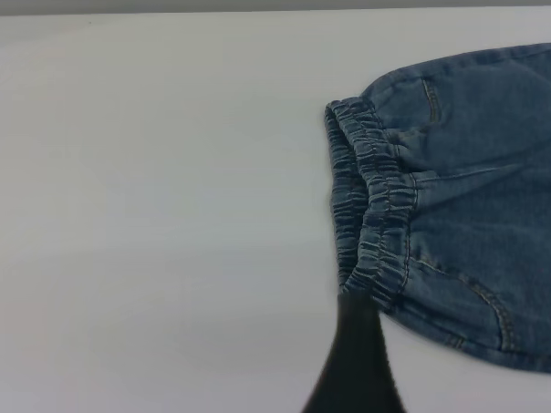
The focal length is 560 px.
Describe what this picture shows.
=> A blue denim garment with a gathered elastic waistband lies on a plain white surface, with a blurry dark shape, likely part of the gripper, at the bottom edge.
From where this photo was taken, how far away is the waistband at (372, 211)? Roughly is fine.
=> 49cm
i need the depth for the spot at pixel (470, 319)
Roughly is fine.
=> 44cm
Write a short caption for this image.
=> Elastic-waist denim garment on a white surface
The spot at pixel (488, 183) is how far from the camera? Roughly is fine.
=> 51cm
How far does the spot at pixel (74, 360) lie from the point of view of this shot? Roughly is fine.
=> 43cm
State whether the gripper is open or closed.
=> Unclear, only a dark blur shows
